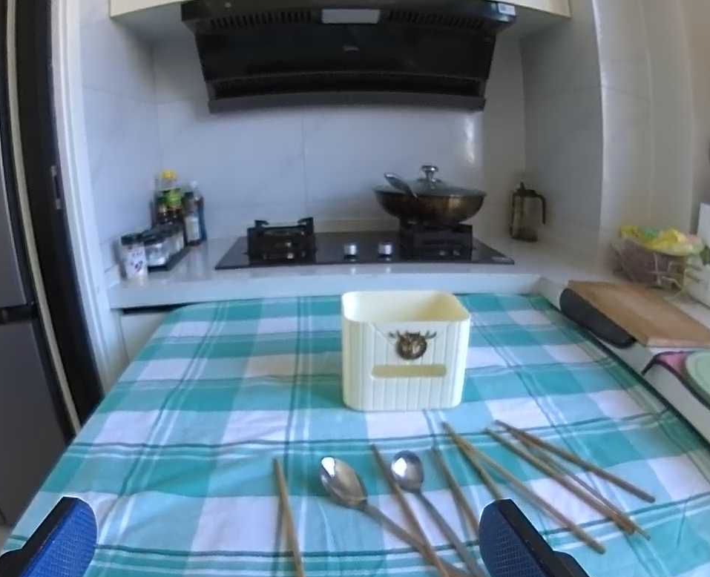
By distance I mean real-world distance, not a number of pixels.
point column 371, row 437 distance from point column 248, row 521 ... 19.3 cm
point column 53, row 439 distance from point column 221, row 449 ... 83.7 cm
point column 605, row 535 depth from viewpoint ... 36.0 cm
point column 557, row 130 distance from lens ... 130.0 cm
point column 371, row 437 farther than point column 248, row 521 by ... 14.5 cm
